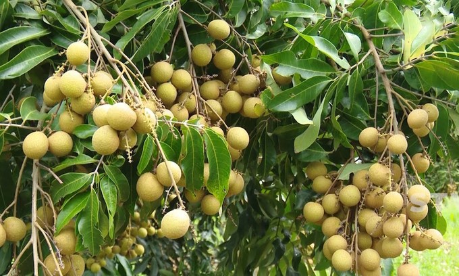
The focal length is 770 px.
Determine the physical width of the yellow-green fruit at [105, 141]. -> 2.4 centimeters.
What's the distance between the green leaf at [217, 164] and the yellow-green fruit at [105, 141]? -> 11.7 centimeters.
